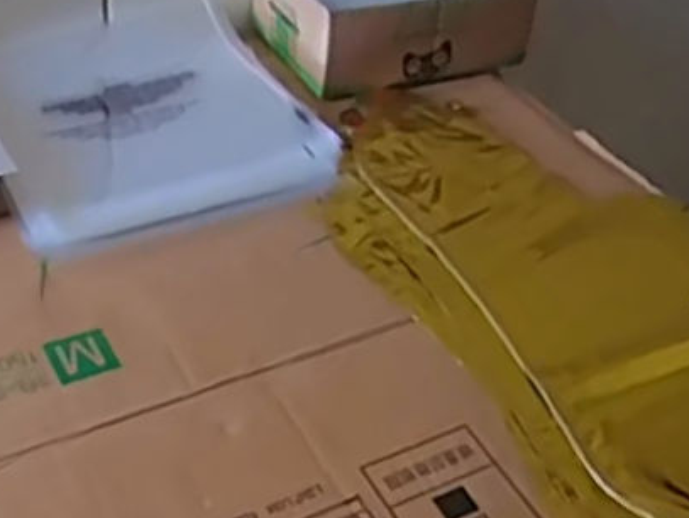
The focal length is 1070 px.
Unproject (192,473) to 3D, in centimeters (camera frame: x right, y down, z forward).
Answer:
(-7.5, 10.4, 51.7)

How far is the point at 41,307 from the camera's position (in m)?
0.592

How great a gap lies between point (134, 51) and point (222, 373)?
1.096 ft

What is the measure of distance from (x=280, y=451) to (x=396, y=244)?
0.186 m

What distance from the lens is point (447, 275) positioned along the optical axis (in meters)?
0.643

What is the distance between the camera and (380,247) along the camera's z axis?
677 millimetres

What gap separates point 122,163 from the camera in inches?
27.53

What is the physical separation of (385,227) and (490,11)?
10.06 inches

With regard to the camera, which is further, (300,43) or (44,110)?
(300,43)

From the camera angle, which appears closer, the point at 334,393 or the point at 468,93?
the point at 334,393

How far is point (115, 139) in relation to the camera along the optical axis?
28.23 inches

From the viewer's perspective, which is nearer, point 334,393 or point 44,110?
point 334,393

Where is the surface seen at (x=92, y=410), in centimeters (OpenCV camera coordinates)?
(-12.9, 7.7, 53.8)

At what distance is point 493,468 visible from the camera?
549 mm

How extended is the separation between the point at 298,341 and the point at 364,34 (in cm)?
27.5

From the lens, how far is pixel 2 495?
0.492 m

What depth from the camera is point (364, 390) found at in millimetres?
573

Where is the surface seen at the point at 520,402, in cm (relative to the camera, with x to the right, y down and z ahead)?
(9.4, 7.7, 58.5)

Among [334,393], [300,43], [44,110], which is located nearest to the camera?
[334,393]

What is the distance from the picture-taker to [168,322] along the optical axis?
1.944ft

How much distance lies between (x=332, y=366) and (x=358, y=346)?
0.85 inches

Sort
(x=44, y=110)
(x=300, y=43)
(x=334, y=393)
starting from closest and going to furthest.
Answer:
1. (x=334, y=393)
2. (x=44, y=110)
3. (x=300, y=43)

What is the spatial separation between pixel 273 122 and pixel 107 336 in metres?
0.232
